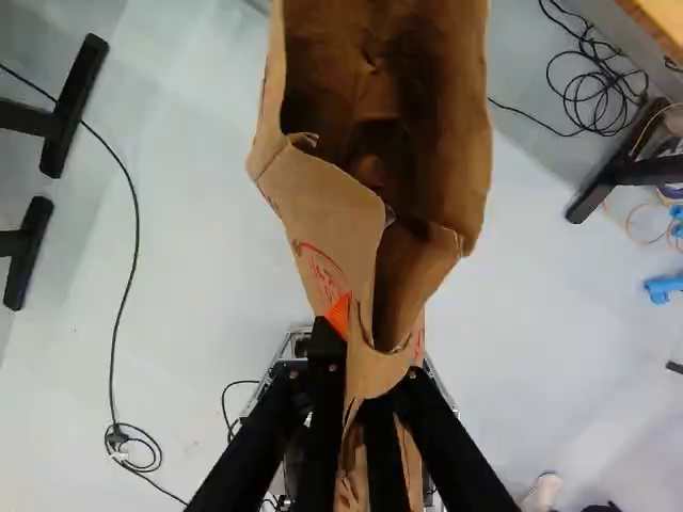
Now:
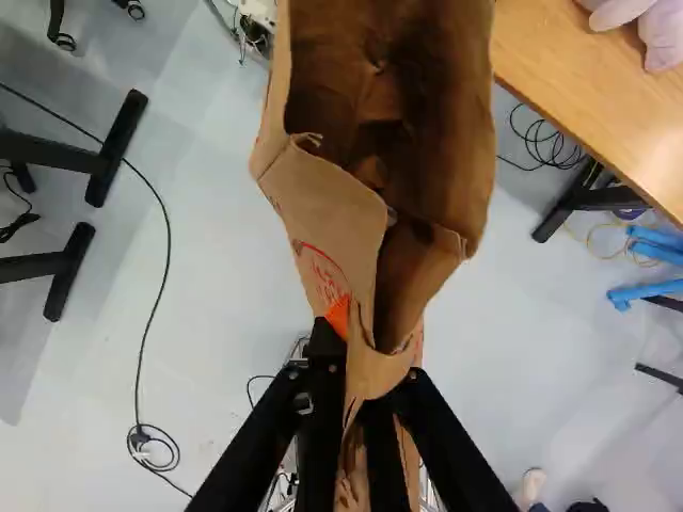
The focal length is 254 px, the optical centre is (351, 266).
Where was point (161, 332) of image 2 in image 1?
[134, 323]
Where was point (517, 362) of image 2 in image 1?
[538, 360]
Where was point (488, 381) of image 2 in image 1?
[504, 381]
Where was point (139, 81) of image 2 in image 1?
[98, 26]
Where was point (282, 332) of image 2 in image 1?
[272, 324]
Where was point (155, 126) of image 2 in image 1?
[116, 78]
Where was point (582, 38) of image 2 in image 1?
out of view
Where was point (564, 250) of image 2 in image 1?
[599, 233]
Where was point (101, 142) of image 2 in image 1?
[54, 99]
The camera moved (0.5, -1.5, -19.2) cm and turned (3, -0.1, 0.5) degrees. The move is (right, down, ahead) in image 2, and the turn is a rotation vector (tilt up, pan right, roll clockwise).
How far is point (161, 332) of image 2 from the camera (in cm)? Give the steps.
In image 1: (134, 323)
Lens distortion: small
With the camera's turn undone = (134, 323) rotated by (-3, 0.1, -0.5) degrees = (132, 339)
Disparity in x = 132 - 161 = -29 px
Pixels from centre = 132 - 351 = -219 px
Depth = (focal length * move right - pixels from centre * move ahead) / disparity = (254 * 0.5 - (-219) * (-19.2)) / (-29) = (127 - 4204.8) / (-29) = -4077.8 / (-29) = 140.6 cm
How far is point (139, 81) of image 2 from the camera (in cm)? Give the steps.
In image 1: (98, 26)
Lens distortion: too large to triangulate
Estimated depth: about 118.2 cm
